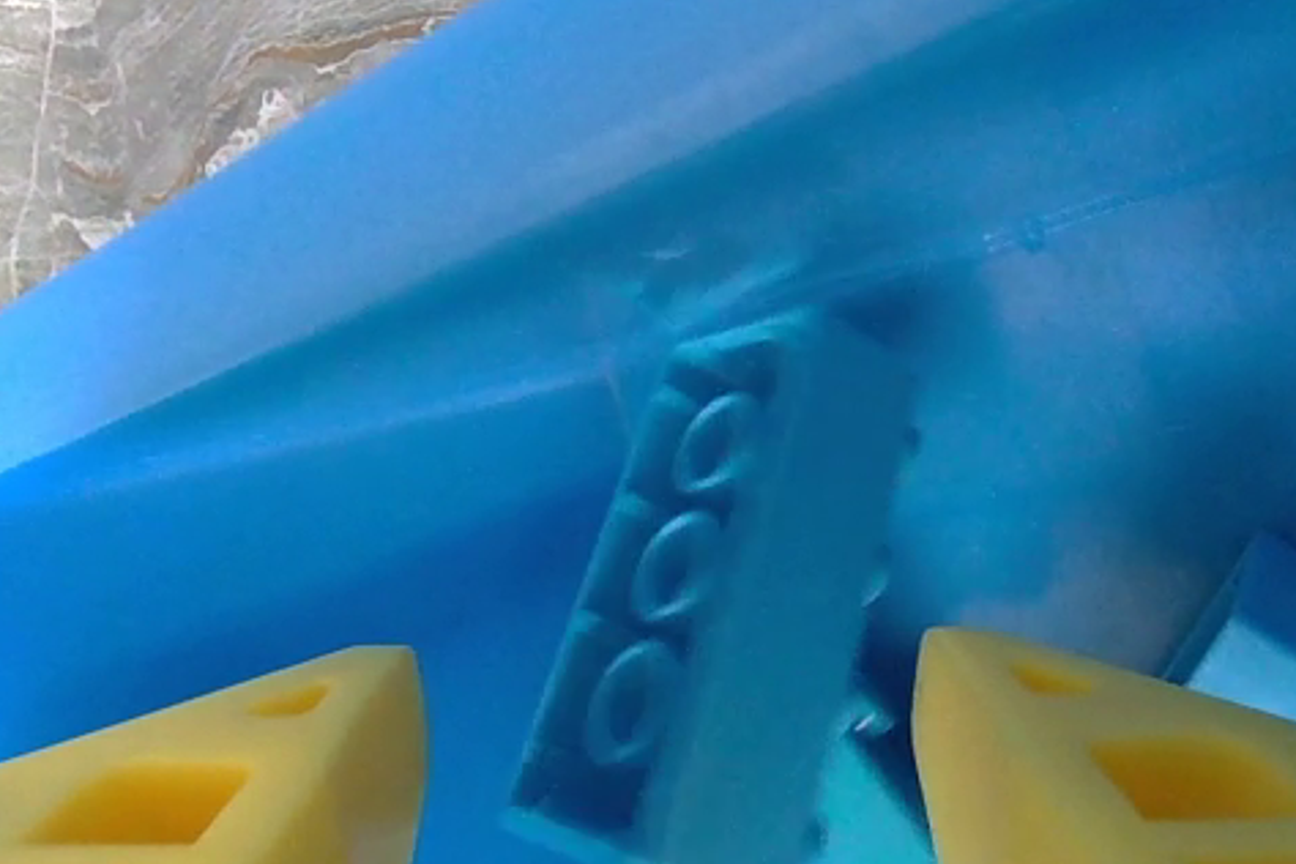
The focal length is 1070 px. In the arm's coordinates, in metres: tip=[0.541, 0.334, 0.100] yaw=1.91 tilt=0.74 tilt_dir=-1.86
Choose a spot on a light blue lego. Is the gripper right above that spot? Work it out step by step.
Light blue lego: at (1294, 643)
Where the gripper would land: (961, 515)
Gap right in the picture ≈ 0.043 m
Gap up in the picture ≈ -0.001 m
Picture right, in the arm's axes = (cos(yaw), sin(yaw)) = (cos(1.91), sin(1.91)) = (-0.333, 0.943)
Picture up, in the arm's axes = (-sin(yaw), cos(yaw)) = (-0.943, -0.333)
Move = gap right × picture right + gap up × picture up = 0.043 × (-0.333, 0.943) + (-0.001) × (-0.943, -0.333) = (-0.013, 0.041) m
New position = tip + move = (0.541, 0.334) + (-0.013, 0.041) = (0.528, 0.375) m
Distance to move = √((-0.013)² + 0.041²) = 0.043 m
Lined up (within 0.02 m)? 0.043 ≥ 0.02, so no
